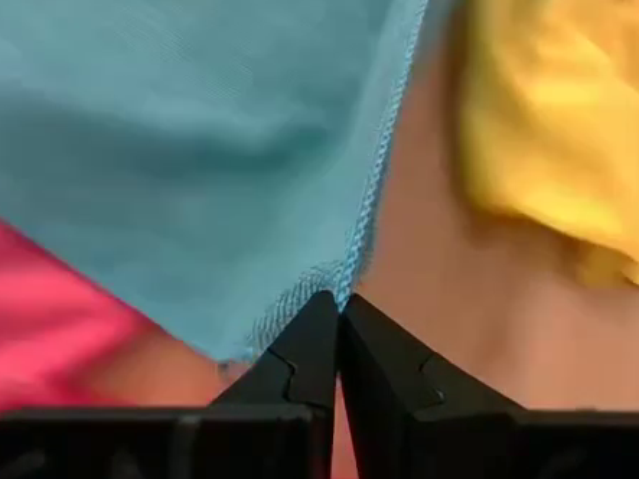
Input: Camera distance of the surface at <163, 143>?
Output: Somewhere near 18.6 cm.
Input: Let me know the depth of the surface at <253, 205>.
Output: About 20.3 cm.
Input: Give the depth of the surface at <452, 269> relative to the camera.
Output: The camera is 24.0 cm from the surface at <452, 269>.
